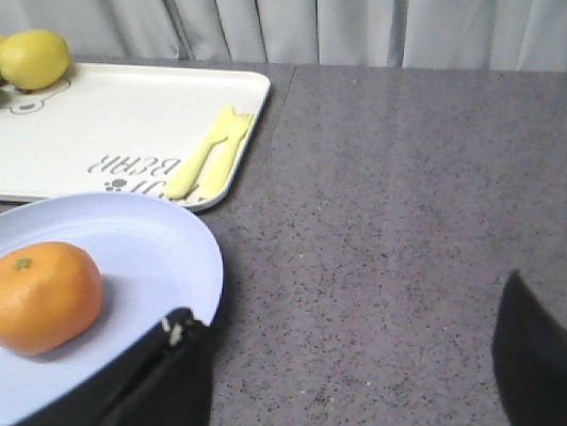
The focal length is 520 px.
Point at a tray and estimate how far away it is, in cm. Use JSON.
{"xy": [112, 128], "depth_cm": 56.9}
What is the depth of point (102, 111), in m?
0.597
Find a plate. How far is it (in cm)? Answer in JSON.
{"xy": [157, 256], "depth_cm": 41.8}
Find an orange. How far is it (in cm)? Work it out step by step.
Position in the image: (50, 279)
Edge pixels: (51, 241), (51, 349)
Span in the image = 349 - 241 = 108 px
Actual span: about 6.9 cm
Distance from the camera = focal length * actual span / span in the image = 520 * 6.9 / 108 = 33.2 cm
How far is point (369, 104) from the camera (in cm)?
62.2
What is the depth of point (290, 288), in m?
0.400
